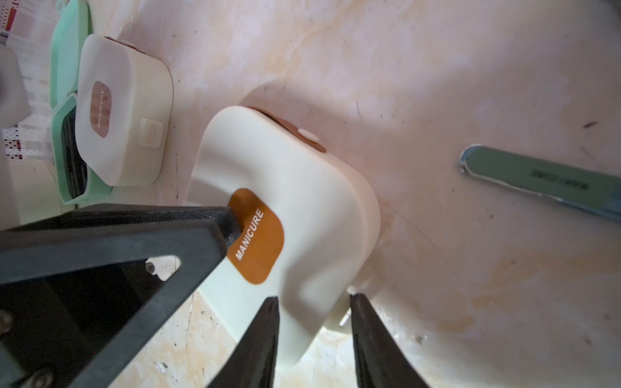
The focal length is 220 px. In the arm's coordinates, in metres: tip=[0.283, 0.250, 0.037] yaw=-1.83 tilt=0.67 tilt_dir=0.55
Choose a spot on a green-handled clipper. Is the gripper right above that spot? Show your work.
Green-handled clipper: pixel (555, 177)
Going straight down, the gripper lands at: (318, 309)
Offset right in the image ≈ 0.081 m
Offset up in the image ≈ 0.057 m
Image right, in the arm's axes = (cos(yaw), sin(yaw)) = (cos(-1.83), sin(-1.83)) = (-0.256, -0.967)
Image up, in the arm's axes = (-sin(yaw), cos(yaw)) = (0.967, -0.256)
Move = offset right · image right + offset up · image up = 0.081 · (-0.256, -0.967) + 0.057 · (0.967, -0.256) = (0.034, -0.093) m
Goal = tip + move = (0.283, 0.250) + (0.034, -0.093) = (0.317, 0.157) m
Distance to move = √(0.034² + (-0.093)²) = 0.099 m
Lined up (within 0.02 m)? 0.099 ≥ 0.02, so no
